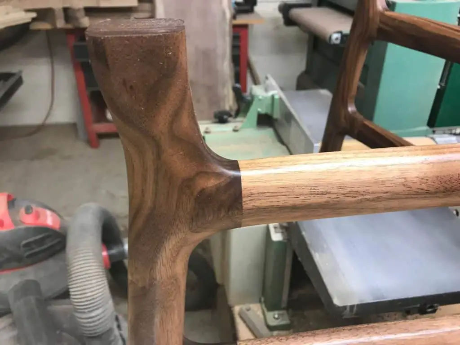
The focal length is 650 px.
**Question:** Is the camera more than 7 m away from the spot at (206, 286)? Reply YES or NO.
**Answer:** NO

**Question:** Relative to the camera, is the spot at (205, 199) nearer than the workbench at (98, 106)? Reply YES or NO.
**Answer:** YES

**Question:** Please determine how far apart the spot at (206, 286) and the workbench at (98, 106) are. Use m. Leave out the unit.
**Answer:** 2.05

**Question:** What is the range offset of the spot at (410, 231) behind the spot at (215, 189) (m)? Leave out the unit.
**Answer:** 0.76

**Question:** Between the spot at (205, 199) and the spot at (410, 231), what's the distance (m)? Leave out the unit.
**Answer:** 1.15

